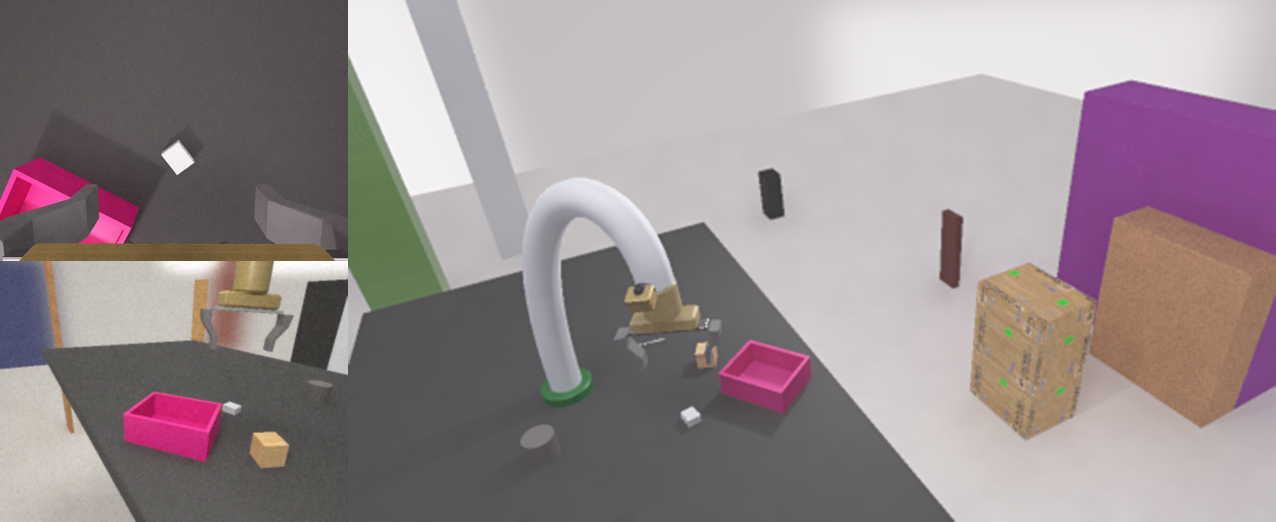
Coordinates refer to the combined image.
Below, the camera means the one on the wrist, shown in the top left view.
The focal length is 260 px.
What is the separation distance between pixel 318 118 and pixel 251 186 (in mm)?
102

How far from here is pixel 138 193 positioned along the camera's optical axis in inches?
11.67

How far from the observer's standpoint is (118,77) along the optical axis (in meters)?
0.28

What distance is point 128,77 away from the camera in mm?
277

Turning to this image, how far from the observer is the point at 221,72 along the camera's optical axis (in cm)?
27.3

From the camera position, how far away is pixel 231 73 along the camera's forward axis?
0.895 feet

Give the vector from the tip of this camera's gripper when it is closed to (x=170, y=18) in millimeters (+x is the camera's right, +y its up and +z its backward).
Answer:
(-6, 162, -104)

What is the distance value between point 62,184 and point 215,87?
0.19 m

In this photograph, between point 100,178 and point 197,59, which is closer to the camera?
point 197,59

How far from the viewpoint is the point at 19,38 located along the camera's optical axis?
0.904 ft

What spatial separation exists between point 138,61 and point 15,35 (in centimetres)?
13.5

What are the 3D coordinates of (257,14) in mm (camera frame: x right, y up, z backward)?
(85, 119, -264)

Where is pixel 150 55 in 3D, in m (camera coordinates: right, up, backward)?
(-0.025, 0.079, -0.273)

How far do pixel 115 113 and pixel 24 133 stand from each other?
107 millimetres

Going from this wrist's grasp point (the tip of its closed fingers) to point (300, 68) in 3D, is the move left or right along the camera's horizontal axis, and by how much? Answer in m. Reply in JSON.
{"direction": "right", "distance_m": 0.131}

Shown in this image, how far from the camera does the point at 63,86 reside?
11.08 inches

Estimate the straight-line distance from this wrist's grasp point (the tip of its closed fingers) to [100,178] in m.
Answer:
0.16

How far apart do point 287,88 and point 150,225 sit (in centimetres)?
21.7

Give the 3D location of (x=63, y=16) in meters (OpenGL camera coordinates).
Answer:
(-0.116, 0.120, -0.271)

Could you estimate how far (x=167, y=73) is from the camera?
10.84 inches

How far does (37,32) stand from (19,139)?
12.1cm

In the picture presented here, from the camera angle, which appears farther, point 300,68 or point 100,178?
point 100,178

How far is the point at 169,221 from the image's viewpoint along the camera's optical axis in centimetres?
30.0
